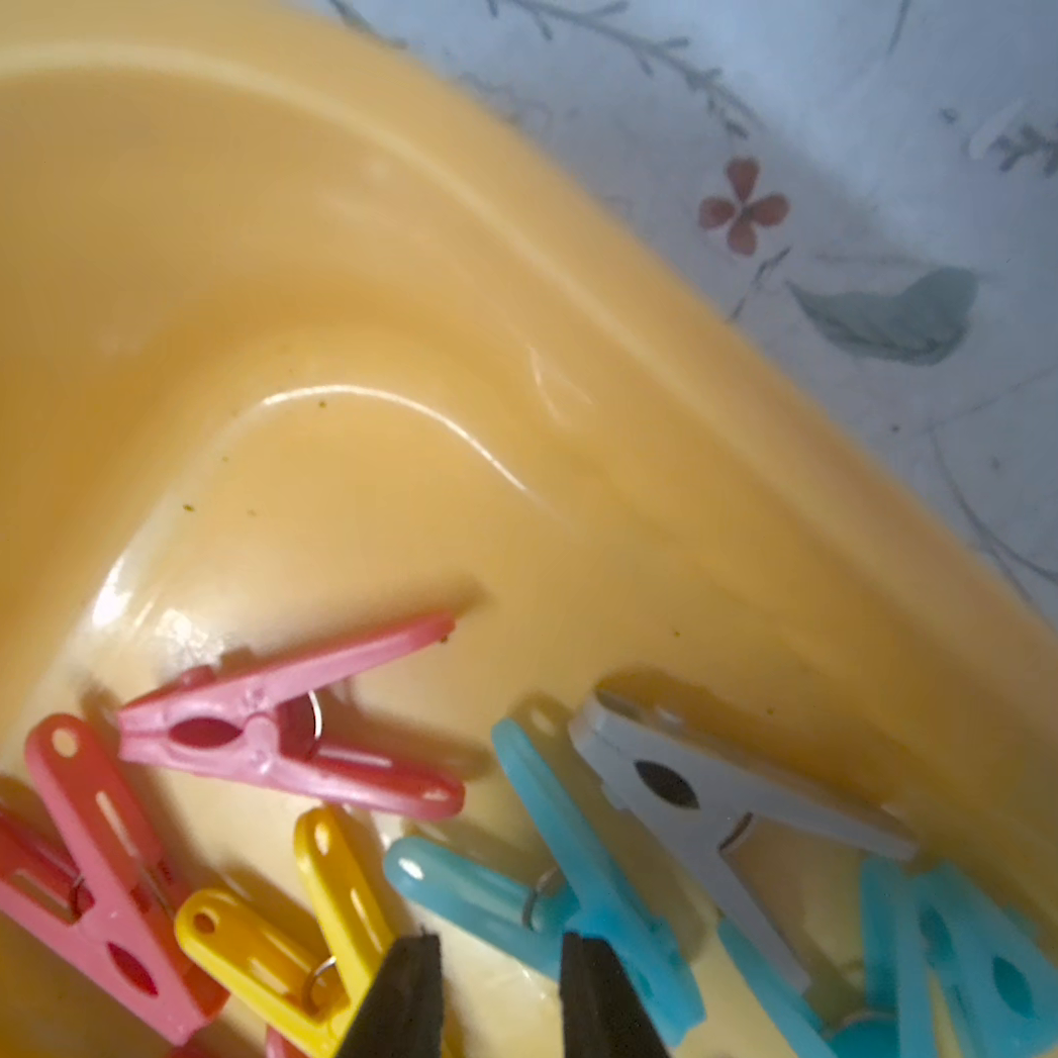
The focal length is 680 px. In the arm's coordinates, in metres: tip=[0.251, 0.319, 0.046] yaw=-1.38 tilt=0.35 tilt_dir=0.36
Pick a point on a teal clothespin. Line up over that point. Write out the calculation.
Teal clothespin: at (587, 892)
Where the gripper would land: (509, 901)
Gap right in the image ~ 0.013 m
Gap up in the image ~ 0.004 m
Image right, in the arm's axes = (cos(yaw), sin(yaw)) = (cos(-1.38), sin(-1.38)) = (0.190, -0.982)
Image up, in the arm's axes = (-sin(yaw), cos(yaw)) = (0.982, 0.190)
Move = gap right * image right + gap up * image up = 0.013 * (0.190, -0.982) + 0.004 * (0.982, 0.190) = (0.006, -0.012) m
Target = tip + move = (0.251, 0.319) + (0.006, -0.012) = (0.257, 0.307) m
Length of the move = sqrt(0.006**2 + (-0.012)**2) = 0.013 m
Already lined up (within 0.02 m)? 0.013 < 0.02, so yes
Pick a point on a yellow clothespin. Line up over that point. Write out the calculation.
Yellow clothespin: at (360, 923)
Where the gripper would land: (509, 901)
Gap right in the image ~ -0.025 m
Gap up in the image ~ -0.002 m
Image right, in the arm's axes = (cos(yaw), sin(yaw)) = (cos(-1.38), sin(-1.38)) = (0.190, -0.982)
Image up, in the arm's axes = (-sin(yaw), cos(yaw)) = (0.982, 0.190)
Move = gap right * image right + gap up * image up = -0.025 * (0.190, -0.982) + (-0.002) * (0.982, 0.190) = (-0.007, 0.024) m
Target = tip + move = (0.251, 0.319) + (-0.007, 0.024) = (0.244, 0.343) m
Length of the move = sqrt((-0.007)**2 + 0.024**2) = 0.025 m
Already lined up (within 0.02 m)? 0.025 >= 0.02, so no
